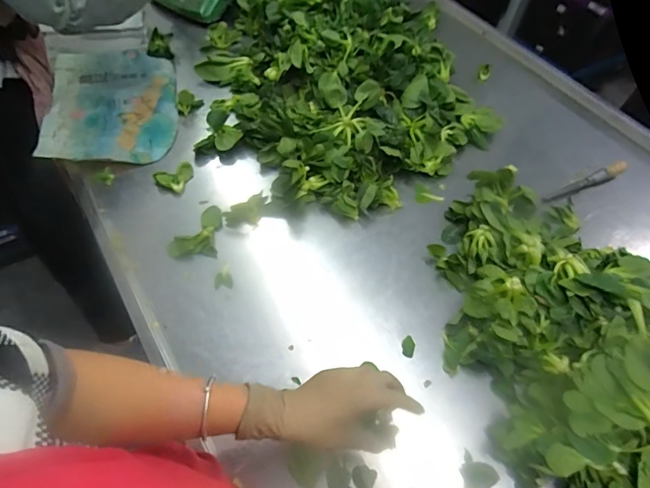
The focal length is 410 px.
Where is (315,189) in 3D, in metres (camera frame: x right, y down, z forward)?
(-0.016, -0.096, 0.722)

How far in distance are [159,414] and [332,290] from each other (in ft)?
1.056

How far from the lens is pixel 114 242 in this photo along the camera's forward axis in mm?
681

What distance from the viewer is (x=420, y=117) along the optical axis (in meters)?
0.796

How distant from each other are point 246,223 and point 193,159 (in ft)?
0.639

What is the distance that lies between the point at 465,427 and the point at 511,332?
5.63 inches

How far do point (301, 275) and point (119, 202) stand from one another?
0.360 m

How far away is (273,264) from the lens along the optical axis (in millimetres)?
674

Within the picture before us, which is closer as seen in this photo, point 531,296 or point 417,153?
point 531,296

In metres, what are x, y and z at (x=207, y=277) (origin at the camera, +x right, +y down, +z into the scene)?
(-0.184, 0.053, 0.646)

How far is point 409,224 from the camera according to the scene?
2.419 feet

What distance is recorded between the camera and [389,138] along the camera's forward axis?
772mm

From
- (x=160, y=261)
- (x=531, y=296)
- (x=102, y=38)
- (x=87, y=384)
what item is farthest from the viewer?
(x=102, y=38)

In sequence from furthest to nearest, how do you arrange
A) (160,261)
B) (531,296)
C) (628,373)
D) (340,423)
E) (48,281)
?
1. (48,281)
2. (160,261)
3. (531,296)
4. (628,373)
5. (340,423)

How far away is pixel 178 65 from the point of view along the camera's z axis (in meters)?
0.962

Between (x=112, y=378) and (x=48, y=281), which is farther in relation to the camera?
(x=48, y=281)

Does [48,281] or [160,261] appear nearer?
[160,261]

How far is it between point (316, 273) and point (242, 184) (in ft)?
0.754

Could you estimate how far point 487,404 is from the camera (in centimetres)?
56.0

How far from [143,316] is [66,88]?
1.837 feet

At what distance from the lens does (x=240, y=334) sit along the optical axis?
59.6cm

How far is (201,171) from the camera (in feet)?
2.564

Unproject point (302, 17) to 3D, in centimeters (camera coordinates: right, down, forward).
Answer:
(-4.4, -45.1, 82.2)
